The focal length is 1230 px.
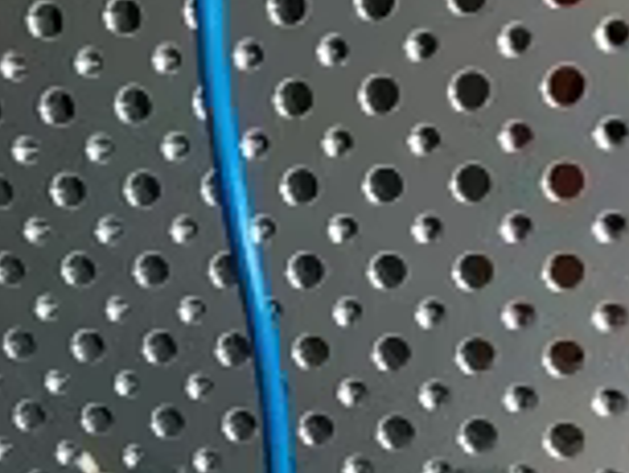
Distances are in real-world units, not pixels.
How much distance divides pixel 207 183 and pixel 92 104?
3.3 centimetres

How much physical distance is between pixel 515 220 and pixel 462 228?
0.012 m

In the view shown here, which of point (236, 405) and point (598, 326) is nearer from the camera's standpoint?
point (598, 326)

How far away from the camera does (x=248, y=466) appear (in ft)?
1.016

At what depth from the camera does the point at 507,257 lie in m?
0.280

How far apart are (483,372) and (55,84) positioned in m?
0.123

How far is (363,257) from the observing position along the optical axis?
0.950 feet

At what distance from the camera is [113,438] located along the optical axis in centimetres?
32.0

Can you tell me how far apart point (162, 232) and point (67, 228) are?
25 mm

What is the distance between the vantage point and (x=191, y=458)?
31.5cm

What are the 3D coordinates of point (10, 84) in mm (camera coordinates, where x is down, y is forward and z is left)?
(-37, 306, 74)

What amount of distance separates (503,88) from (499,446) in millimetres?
83

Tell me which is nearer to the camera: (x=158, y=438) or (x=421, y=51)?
(x=421, y=51)

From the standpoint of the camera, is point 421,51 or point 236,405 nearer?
point 421,51

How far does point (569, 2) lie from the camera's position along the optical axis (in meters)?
0.268

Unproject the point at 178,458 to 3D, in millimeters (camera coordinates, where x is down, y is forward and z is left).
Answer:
(57, 316, 35)

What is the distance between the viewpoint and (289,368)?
0.301m

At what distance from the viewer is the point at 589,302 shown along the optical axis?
0.277 meters

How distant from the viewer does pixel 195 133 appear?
0.295m

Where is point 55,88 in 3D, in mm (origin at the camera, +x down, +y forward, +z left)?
(-35, 303, 62)

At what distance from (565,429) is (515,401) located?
0.014m
